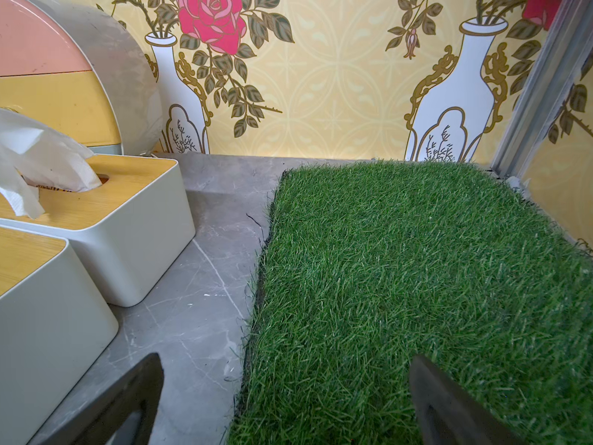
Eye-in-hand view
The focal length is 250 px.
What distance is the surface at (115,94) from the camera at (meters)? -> 0.316 m
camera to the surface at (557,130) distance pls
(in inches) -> 16.0 in
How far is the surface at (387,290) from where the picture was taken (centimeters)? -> 24.4 cm
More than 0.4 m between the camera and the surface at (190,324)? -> Nope
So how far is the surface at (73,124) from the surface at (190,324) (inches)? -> 11.4 in
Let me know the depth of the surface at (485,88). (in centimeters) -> 44.8 cm
